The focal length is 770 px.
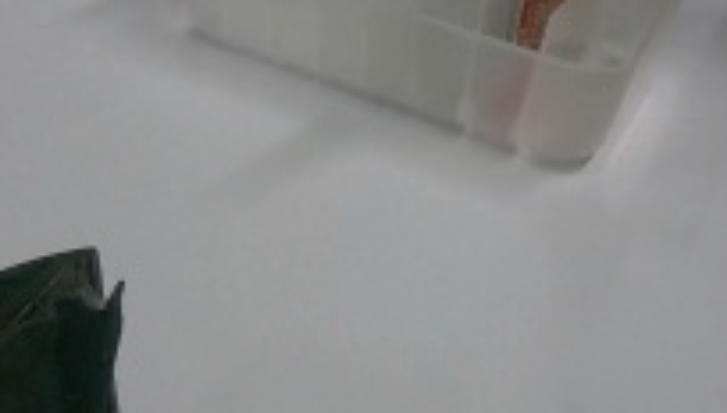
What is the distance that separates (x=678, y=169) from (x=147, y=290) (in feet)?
0.748

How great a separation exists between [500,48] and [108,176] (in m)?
0.157

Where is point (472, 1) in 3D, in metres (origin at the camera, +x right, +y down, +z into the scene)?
(0.044, -0.083, 0.316)

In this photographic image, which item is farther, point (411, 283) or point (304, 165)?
point (304, 165)

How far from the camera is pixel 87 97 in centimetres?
33.9

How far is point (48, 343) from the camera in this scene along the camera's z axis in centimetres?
8.1

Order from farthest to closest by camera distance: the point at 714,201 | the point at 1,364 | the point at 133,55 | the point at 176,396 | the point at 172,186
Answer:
the point at 133,55, the point at 714,201, the point at 172,186, the point at 176,396, the point at 1,364

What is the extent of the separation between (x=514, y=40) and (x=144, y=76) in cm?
16.5

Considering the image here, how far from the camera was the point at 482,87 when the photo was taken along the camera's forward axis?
1.042 ft

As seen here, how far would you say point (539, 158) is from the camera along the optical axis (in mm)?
326

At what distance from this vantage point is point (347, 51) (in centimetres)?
34.4

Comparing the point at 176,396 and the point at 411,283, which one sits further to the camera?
the point at 411,283

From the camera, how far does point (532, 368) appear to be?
0.235 meters

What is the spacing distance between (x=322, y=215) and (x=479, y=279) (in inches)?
2.48

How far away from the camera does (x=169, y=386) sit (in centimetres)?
21.9

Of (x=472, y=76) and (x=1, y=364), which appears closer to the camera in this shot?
(x=1, y=364)

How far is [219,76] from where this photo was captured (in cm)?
36.2

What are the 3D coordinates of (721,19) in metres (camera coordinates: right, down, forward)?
(0.225, -0.117, 0.478)

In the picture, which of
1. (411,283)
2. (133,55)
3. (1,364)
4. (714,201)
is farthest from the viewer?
(133,55)

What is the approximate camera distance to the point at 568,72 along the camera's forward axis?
29.4 centimetres

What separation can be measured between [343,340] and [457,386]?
0.038 meters

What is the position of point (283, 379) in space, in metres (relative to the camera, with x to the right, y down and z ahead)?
(-0.023, 0.051, 0.225)

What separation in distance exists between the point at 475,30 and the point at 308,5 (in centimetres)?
7.8
